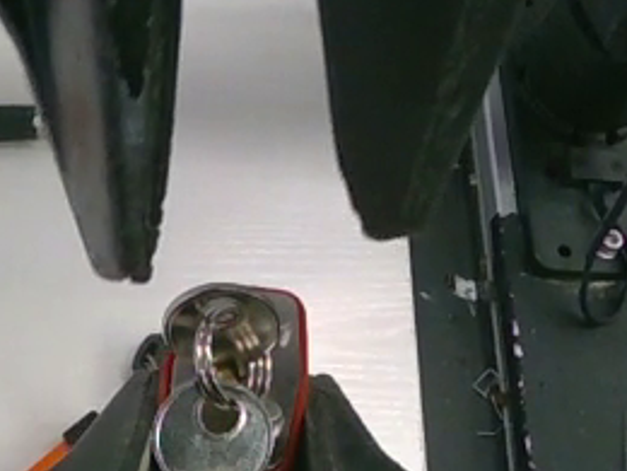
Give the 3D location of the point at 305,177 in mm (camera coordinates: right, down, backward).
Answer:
(-5, -27, -440)

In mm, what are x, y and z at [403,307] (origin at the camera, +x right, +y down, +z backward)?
(40, 32, -420)

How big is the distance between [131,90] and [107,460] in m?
0.042

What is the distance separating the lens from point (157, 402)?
0.124 metres

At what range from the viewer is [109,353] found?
38.5 cm

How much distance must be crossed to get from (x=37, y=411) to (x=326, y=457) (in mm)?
291

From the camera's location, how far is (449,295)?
0.444 metres

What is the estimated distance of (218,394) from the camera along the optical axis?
0.384 feet

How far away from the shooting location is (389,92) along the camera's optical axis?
109 mm

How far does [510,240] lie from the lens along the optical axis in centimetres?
44.2

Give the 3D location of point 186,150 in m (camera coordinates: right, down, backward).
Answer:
(-0.059, -0.039, -0.433)

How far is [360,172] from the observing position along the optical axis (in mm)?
117

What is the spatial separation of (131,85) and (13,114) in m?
0.348

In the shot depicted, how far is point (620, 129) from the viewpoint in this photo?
1.493ft

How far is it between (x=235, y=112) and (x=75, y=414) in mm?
162

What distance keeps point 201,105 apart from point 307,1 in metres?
0.085

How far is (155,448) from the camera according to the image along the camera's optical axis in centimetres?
11.3
